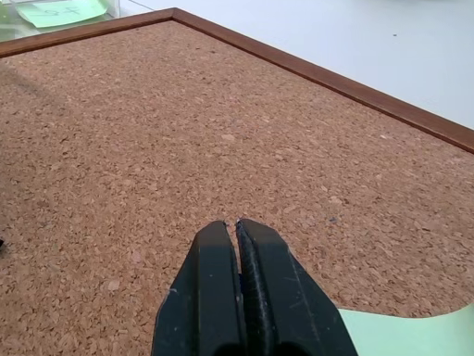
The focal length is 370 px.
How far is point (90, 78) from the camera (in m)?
0.201
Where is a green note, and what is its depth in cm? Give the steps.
Location: (46, 14)
Endpoints: (24, 18), (103, 2)
Apparent size = √((103 − 24)² + (18 − 2)²) = 81 px
Real size ≈ 6.2 cm
Distance = focal length × real size / apparent size = 370 × 6.2 / 81 = 28.3 cm
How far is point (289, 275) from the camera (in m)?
0.071
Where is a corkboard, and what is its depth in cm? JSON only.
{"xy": [98, 148], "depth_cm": 15.2}
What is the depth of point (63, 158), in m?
0.146
